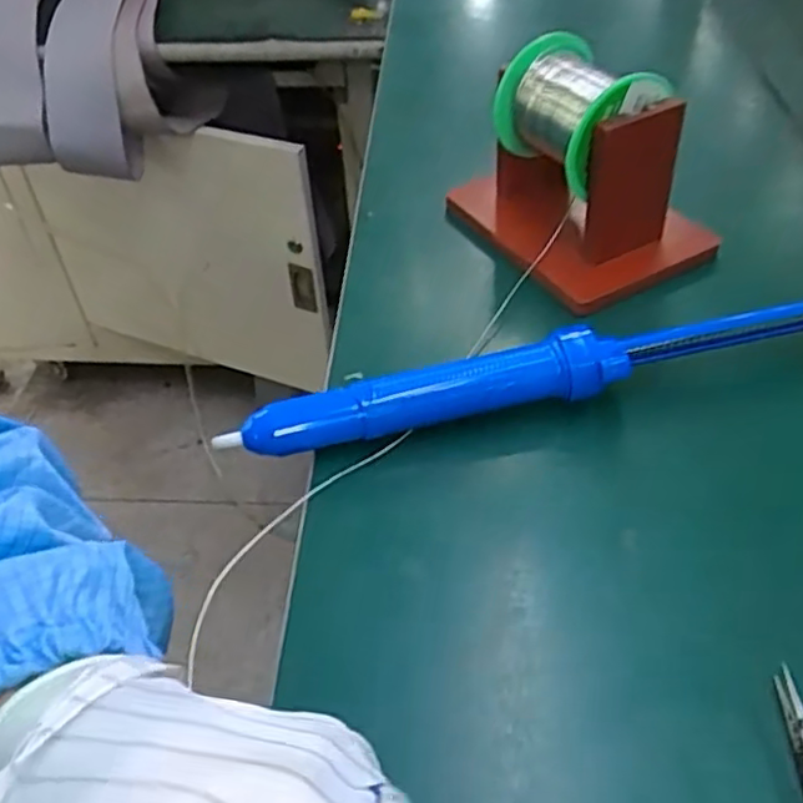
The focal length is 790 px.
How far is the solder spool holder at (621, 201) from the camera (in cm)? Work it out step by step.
Edge pixels: (445, 203), (681, 137)
True size ≈ 13.6 cm
Size in pixels = √((681 - 445)² + (203 - 137)²) = 245 px
Depth = focal length · true size / size in pixels = 790 · 13.6 / 245 = 43.9 cm
